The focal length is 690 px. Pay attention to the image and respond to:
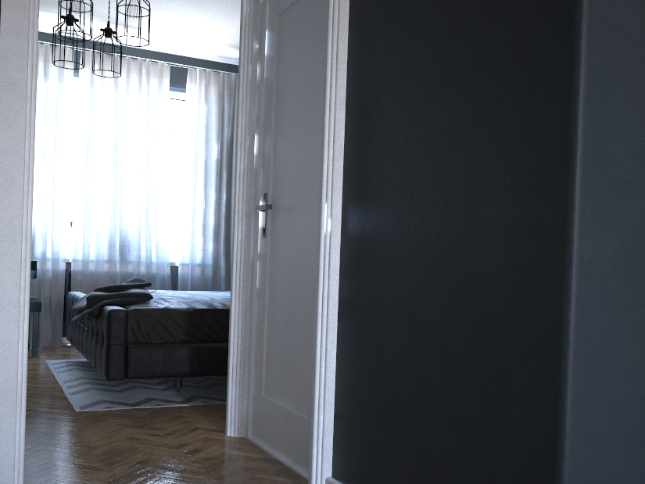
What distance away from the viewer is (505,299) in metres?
1.71

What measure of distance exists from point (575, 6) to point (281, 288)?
183 centimetres

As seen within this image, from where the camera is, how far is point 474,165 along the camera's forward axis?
185 cm

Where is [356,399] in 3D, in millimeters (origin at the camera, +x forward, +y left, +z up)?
(2352, -115, -538)

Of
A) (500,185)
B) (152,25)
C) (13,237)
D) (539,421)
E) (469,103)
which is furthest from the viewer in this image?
(152,25)

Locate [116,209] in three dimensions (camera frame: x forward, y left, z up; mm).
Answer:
(6598, 1952, 303)

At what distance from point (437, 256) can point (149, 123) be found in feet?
17.4

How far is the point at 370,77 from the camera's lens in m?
2.38

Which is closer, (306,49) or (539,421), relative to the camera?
(539,421)

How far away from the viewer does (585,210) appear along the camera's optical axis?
154 centimetres

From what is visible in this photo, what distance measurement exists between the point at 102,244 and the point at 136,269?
39 centimetres

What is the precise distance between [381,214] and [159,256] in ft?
15.8

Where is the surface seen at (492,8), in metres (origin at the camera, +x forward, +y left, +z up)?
(1.82, -0.44, 0.60)

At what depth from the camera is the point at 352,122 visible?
2.48m

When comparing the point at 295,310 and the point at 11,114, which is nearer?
the point at 11,114

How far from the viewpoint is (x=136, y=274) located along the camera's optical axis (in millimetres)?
6644

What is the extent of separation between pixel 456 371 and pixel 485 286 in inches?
10.2

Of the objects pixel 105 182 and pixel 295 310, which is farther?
pixel 105 182

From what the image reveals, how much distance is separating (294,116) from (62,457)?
1.74 m

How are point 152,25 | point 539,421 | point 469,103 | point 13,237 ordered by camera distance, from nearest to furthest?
point 539,421 → point 469,103 → point 13,237 → point 152,25

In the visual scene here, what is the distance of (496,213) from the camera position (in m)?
1.76

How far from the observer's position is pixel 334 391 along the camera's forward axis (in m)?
2.49

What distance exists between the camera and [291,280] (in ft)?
9.74
